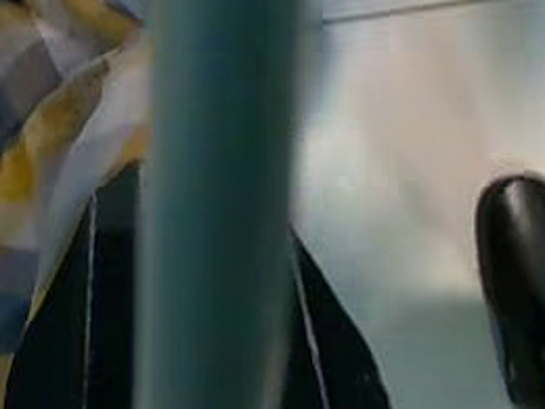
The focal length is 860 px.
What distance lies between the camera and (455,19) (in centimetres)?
71.0

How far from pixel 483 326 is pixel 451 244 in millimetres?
69

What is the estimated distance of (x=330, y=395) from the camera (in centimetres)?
7.8

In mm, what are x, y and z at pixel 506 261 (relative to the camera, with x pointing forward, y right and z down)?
(710, 178, 41)

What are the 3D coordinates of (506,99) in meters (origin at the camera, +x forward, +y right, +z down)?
(0.722, 0.187, -0.087)

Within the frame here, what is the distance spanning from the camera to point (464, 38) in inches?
28.04

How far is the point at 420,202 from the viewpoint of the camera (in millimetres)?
718

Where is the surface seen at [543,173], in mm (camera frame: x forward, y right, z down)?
(733, 216, -28)

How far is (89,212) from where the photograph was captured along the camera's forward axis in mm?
92

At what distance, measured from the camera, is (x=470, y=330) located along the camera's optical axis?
0.733 m

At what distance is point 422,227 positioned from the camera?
720 mm

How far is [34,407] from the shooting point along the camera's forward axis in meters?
0.073

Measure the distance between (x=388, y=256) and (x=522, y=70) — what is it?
7.36 inches

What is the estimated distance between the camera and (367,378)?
0.081m
